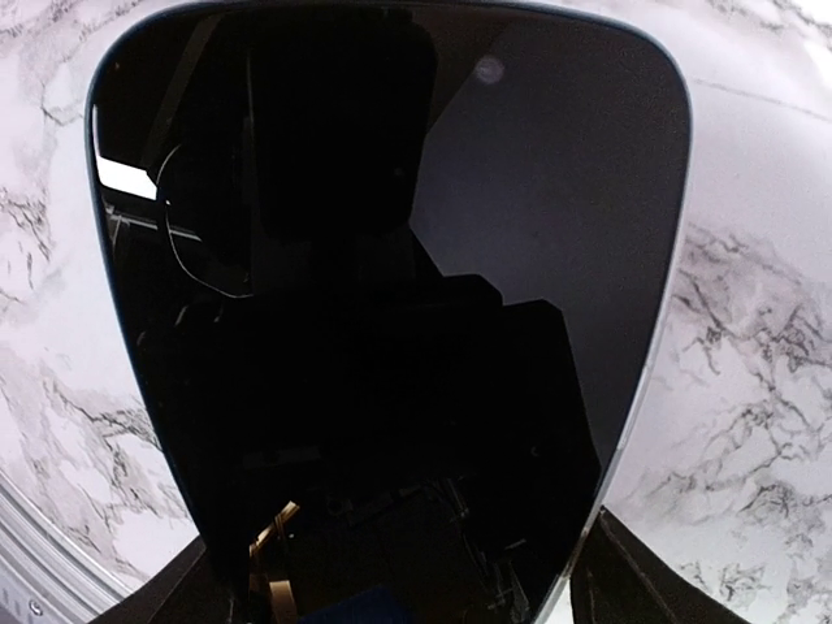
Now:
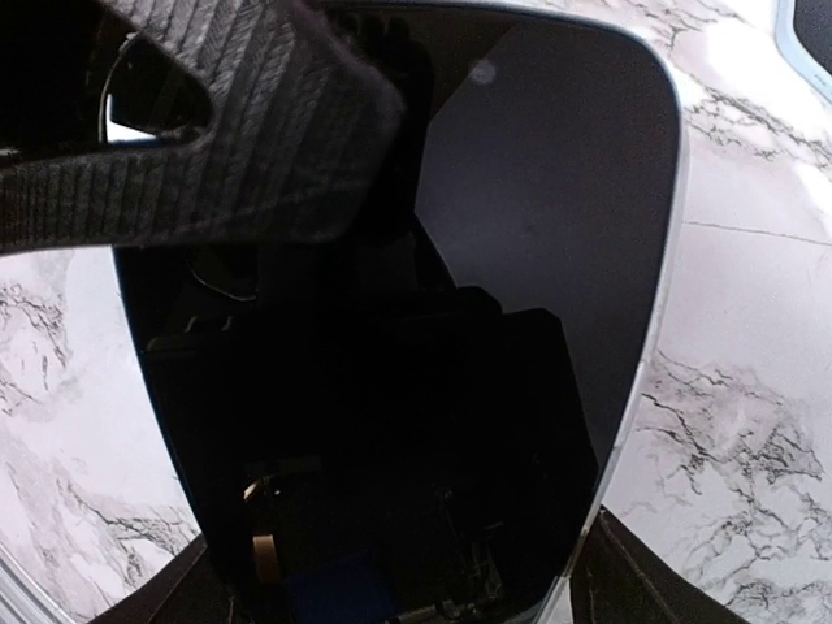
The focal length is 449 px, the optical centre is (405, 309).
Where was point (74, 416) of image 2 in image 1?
[58, 310]
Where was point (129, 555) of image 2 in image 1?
[114, 454]
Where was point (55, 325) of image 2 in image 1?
[39, 220]
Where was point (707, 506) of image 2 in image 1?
[726, 389]
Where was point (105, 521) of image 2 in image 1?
[90, 419]
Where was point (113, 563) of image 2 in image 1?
[100, 465]
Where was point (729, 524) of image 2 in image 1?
[750, 413]
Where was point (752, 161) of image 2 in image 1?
[758, 33]
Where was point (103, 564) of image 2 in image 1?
[90, 468]
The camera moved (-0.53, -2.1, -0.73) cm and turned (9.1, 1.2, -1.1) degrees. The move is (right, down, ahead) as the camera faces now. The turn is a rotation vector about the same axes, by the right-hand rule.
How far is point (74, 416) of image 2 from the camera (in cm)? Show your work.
Match in image 1: (58, 310)
Lens distortion: too large to triangulate
Estimated depth ≈ 12.7 cm
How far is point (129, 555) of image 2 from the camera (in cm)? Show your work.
Match in image 1: (114, 454)
Lens distortion: too large to triangulate
Estimated depth ≈ 12.2 cm
